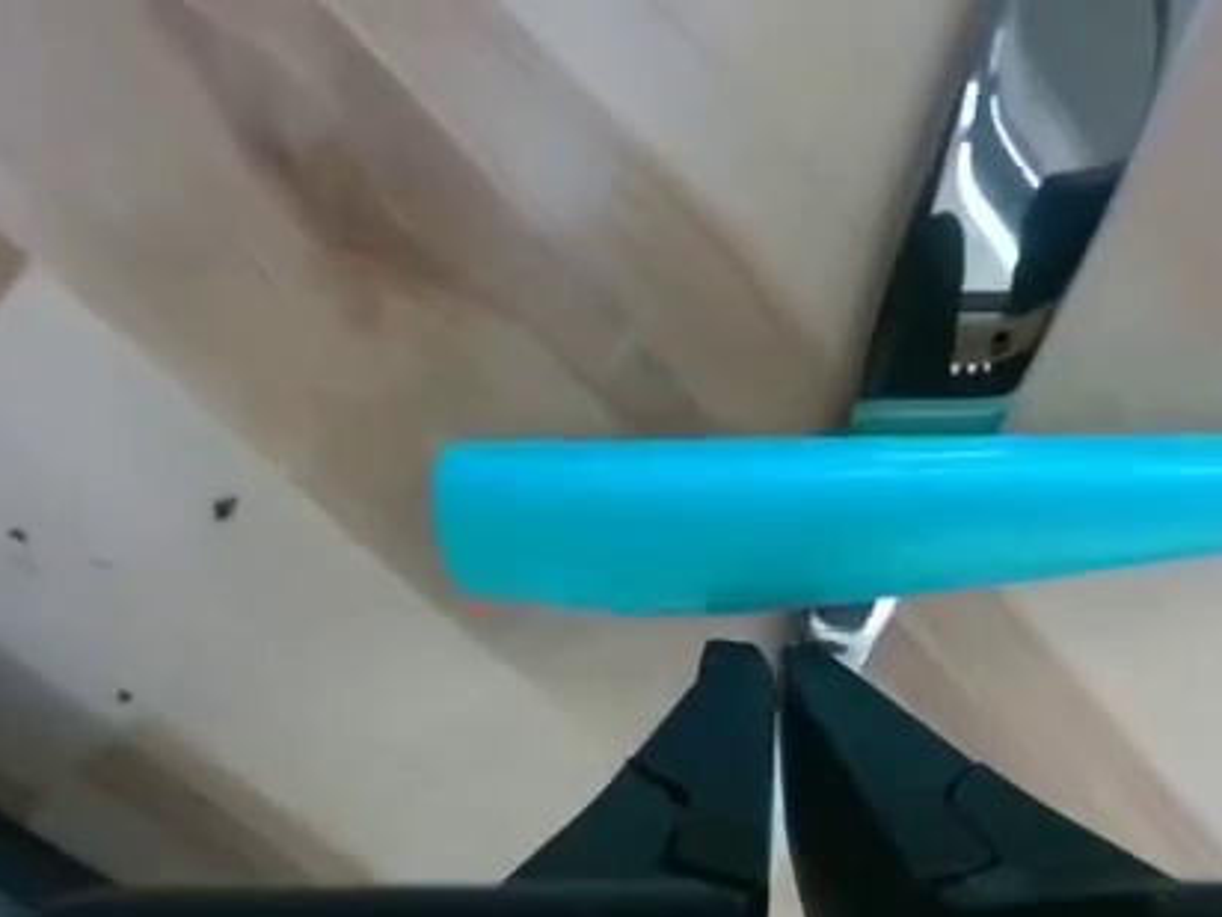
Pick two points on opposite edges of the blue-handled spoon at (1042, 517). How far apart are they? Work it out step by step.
Real span ≈ 1.5 cm
Endpoints: (1041, 437), (1044, 576)
Span in pixels = √((1044 - 1041)² + (576 - 437)²) = 139 px
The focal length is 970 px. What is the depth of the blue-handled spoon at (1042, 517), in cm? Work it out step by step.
Distance from the camera = focal length · real span / span in pixels = 970 · 1.5 / 139 = 10.5 cm
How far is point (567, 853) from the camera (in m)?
0.063
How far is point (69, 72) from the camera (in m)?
0.096
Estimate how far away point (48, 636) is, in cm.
12.8
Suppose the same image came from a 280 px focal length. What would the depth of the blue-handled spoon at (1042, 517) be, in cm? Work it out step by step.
Distance from the camera = focal length · real span / span in pixels = 280 · 1.5 / 139 = 3.0 cm
